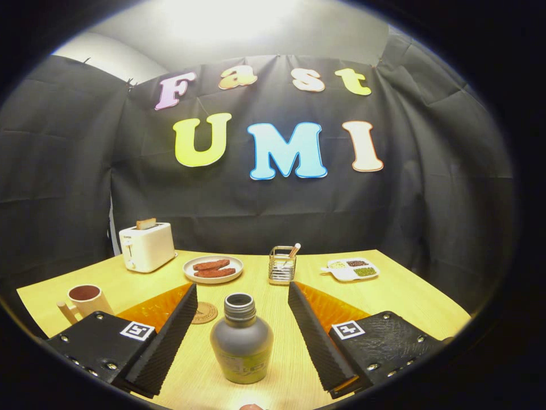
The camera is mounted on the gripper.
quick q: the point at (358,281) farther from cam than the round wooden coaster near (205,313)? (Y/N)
Y

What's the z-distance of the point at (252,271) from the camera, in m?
About 0.552m

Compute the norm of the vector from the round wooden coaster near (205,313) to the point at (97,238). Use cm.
About 100.5cm

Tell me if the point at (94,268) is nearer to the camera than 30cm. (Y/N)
N

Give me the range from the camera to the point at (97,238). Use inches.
About 29.1in

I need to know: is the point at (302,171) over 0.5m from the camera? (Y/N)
Y

